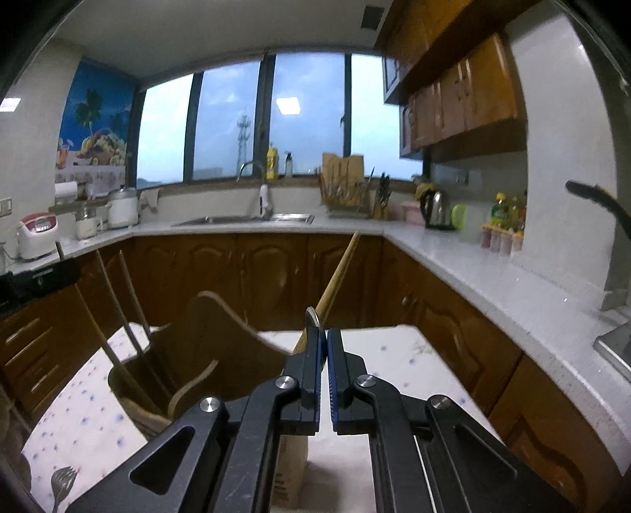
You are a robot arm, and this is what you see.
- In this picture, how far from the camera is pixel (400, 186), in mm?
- About 1476 mm.
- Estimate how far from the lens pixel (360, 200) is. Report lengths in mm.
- About 1345 mm.
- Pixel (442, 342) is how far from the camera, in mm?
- About 487 mm.
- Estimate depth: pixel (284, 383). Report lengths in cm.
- About 7 cm.
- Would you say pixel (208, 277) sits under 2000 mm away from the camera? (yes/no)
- Yes.
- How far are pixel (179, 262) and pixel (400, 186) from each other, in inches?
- About 55 in.
